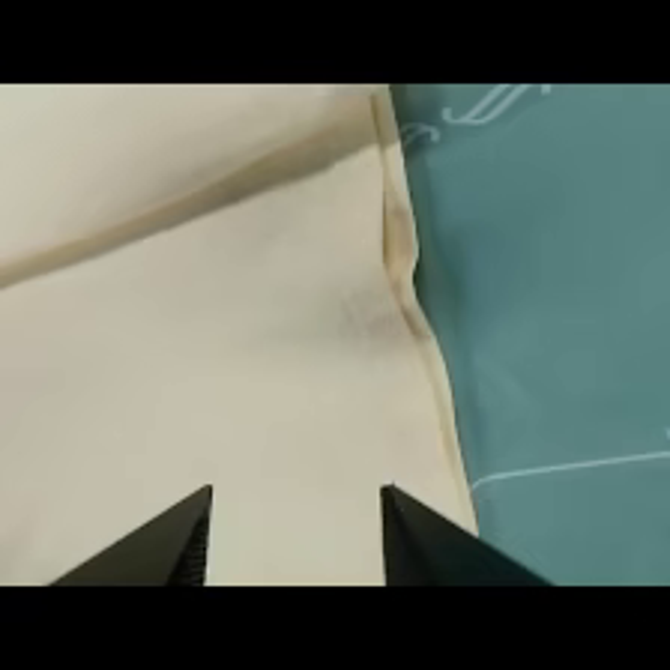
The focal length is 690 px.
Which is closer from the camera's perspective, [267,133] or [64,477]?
[267,133]

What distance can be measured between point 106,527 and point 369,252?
20.2 centimetres

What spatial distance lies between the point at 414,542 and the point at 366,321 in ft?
0.35

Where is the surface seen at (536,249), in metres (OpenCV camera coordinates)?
(0.077, -0.039, 0.216)

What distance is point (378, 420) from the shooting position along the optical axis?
257mm

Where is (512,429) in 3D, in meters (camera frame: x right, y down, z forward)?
(0.075, 0.019, 0.232)

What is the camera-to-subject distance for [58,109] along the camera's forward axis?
0.30m

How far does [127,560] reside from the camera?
0.461ft

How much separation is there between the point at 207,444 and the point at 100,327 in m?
0.08

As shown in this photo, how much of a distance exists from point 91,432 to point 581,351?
0.756 ft

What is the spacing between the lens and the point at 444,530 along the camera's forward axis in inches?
6.30

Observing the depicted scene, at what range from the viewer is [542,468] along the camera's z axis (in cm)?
23.0

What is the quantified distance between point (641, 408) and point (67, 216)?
0.821ft

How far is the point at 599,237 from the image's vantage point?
20.6 centimetres

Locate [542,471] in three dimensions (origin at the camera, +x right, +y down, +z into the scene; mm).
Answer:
(84, 33, 230)

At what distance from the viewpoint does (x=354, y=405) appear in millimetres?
261

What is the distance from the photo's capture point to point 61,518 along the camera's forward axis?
0.36 m

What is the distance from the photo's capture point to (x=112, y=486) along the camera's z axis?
0.34m

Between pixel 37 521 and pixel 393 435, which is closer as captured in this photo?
pixel 393 435

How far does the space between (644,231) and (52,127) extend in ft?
0.81

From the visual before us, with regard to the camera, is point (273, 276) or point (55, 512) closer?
point (273, 276)
